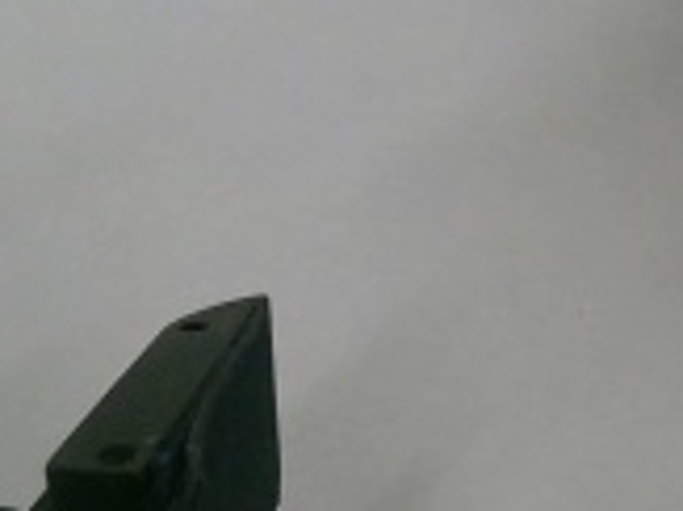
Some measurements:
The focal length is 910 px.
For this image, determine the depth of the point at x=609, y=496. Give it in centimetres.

Approximately 17.3 cm

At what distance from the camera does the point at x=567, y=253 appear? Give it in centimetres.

Approximately 21.1 cm

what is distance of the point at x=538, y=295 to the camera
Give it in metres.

Approximately 0.201 m

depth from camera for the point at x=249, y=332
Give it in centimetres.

Approximately 9.6 cm

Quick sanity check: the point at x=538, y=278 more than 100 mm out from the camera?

Yes

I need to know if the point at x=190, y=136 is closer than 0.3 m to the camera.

Yes

